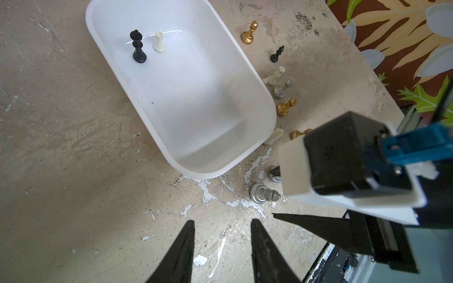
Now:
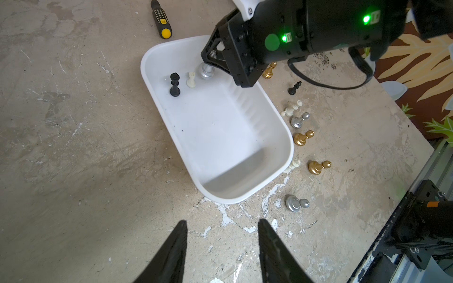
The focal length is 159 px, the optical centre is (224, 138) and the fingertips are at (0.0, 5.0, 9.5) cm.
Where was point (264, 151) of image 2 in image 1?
[246, 122]
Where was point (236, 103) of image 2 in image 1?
[214, 70]
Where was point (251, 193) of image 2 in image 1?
[233, 165]
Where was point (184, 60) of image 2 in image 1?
[146, 15]
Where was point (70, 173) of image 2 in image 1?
[9, 158]
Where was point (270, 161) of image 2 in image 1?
[252, 131]
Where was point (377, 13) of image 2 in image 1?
out of view
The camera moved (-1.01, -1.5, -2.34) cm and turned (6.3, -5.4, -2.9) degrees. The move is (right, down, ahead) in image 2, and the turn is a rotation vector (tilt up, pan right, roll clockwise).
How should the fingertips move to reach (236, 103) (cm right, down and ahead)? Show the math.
Same point in image 1: (214, 70)
Lens distortion: small, but non-square pixels can throw off triangulation
Depth: about 31.3 cm
Right of the camera: about 2.3 cm
Down from the camera: about -6.6 cm
From the fingertips = (right, down, depth) - fingertips = (2.3, -6.6, 31.3) - (0.0, 5.0, 9.5) = (2.3, -11.6, 21.8) cm
Between the fingers? no
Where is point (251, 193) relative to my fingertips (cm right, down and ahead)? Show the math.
Same point in image 1: (233, 165)
Lens distortion: small
Corrected for the turn = (233, 165) rotated by (-6.3, 5.4, 2.9) degrees = (247, 185)
Parallax in y = 185 - 193 = -8 px, too small to triangulate
Depth: about 19.8 cm
Right of the camera: about 3.3 cm
Down from the camera: about 6.4 cm
From the fingertips = (right, down, depth) - fingertips = (3.3, 6.4, 19.8) - (0.0, 5.0, 9.5) = (3.3, 1.4, 10.3) cm
Between the fingers? no
